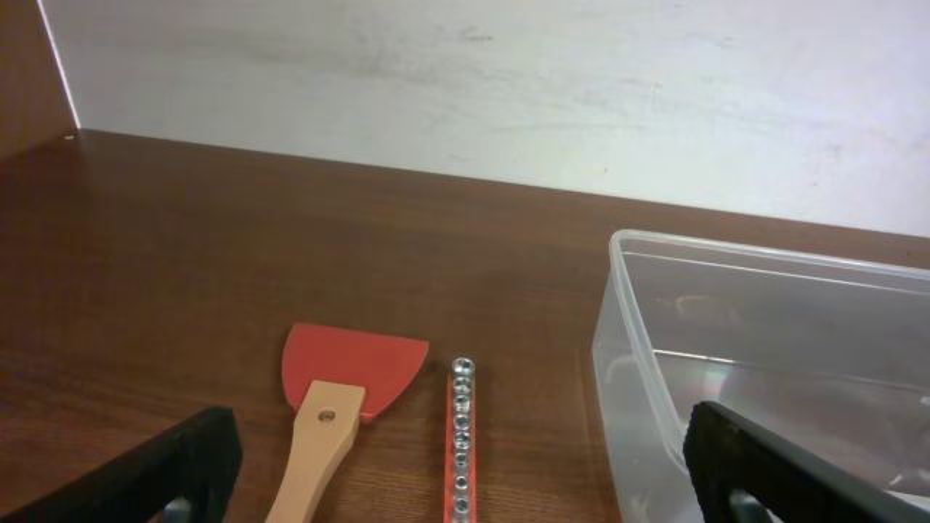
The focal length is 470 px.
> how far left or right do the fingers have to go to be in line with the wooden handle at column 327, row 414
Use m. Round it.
0.08 m left.
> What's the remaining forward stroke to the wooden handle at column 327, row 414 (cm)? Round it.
Roughly 14 cm ahead of the tips.
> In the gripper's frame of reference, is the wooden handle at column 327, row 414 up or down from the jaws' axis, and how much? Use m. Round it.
Shift 0.13 m down.
